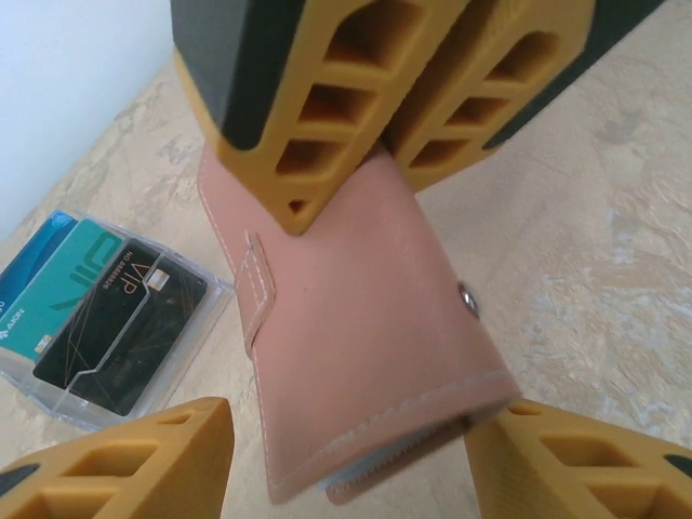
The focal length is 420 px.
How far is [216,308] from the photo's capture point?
0.263m

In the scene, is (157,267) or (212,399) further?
(157,267)

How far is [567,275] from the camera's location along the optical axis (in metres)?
0.175

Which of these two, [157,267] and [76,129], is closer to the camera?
[157,267]

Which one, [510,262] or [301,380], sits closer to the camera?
[301,380]

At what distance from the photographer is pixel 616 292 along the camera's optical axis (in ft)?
0.534

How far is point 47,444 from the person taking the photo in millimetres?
269

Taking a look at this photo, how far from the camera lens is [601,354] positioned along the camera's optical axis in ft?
0.505

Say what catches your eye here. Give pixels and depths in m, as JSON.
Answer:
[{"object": "stand", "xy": [103, 314], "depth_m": 0.237}, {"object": "card holder", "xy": [357, 357], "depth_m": 0.065}]

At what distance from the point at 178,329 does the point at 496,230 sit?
19.0 cm

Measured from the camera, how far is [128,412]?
9.37 inches

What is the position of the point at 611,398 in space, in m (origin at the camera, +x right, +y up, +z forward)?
(0.094, -0.049, 0.145)

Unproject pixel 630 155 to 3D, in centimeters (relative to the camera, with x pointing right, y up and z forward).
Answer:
(13.2, 4.6, 19.0)

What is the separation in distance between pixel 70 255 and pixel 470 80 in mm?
273

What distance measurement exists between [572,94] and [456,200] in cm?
8.5

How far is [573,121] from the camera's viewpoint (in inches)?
8.44

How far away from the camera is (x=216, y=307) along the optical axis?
10.40 inches

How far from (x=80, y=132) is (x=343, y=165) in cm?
69.3
